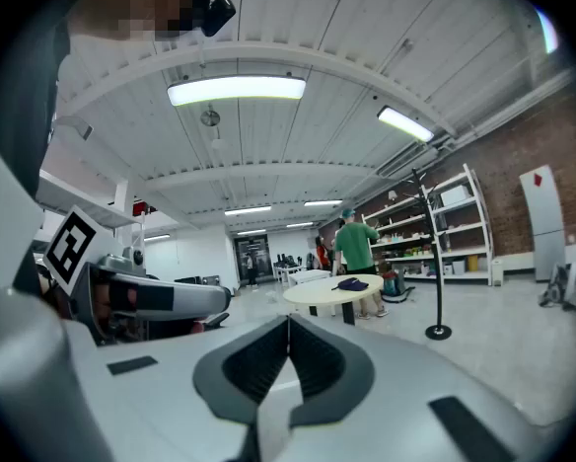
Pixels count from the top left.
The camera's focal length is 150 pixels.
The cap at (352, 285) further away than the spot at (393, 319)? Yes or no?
no
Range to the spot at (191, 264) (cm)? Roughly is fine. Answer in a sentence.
The spot at (191, 264) sits 483 centimetres from the camera.
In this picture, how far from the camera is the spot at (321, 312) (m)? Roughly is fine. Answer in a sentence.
The distance from the camera to the spot at (321, 312) is 2.39 metres.
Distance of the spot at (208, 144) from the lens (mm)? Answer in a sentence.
The depth of the spot at (208, 144) is 1895 millimetres.
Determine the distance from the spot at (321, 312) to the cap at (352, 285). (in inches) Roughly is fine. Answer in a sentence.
The spot at (321, 312) and the cap at (352, 285) sit about 65 inches from each other.
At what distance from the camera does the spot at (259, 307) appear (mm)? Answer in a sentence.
Relative to the camera, the spot at (259, 307) sits at a depth of 3399 millimetres.
